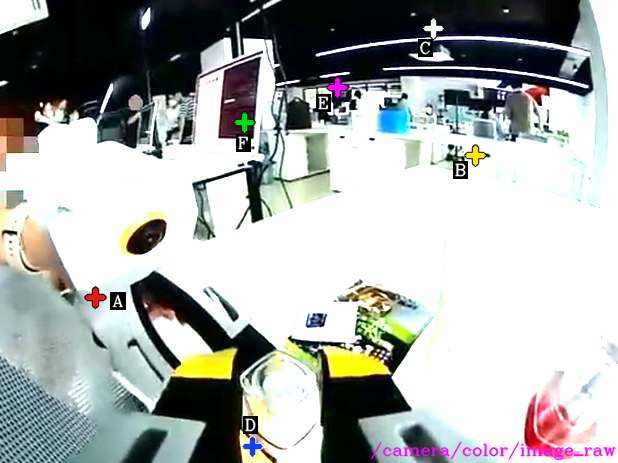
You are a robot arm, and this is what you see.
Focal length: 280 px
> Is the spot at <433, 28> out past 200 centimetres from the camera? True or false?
True.
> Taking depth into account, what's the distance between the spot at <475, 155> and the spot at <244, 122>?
204.4 centimetres.
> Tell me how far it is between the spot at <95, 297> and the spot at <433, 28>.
484.8 centimetres.
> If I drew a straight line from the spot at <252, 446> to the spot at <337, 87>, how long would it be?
558.5 centimetres.
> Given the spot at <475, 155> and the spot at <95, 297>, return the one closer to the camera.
The spot at <95, 297>.
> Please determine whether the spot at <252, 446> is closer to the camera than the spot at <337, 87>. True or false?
True.
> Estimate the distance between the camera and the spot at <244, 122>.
55.5 centimetres.
